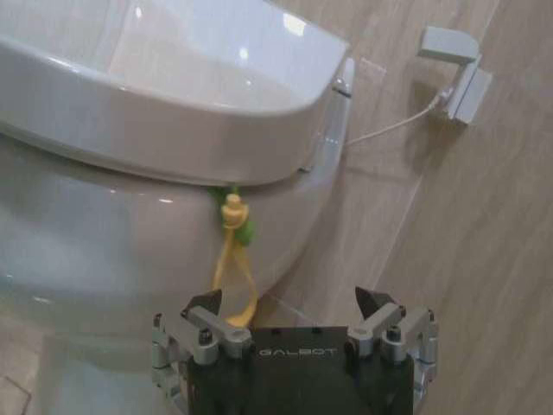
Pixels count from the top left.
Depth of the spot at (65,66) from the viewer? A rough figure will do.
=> Maybe 6 inches.
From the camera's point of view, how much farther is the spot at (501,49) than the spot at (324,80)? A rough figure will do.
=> The spot at (501,49) is farther by 8 inches.
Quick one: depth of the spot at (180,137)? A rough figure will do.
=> Depth: 8 inches.
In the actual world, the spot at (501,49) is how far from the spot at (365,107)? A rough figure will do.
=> Close to 12 inches.
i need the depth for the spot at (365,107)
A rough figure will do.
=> Estimated at 31 inches.
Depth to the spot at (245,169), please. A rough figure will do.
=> I'd estimate 10 inches.
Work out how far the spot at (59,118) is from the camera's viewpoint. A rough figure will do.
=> 7 inches.
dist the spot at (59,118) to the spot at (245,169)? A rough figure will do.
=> Close to 5 inches.
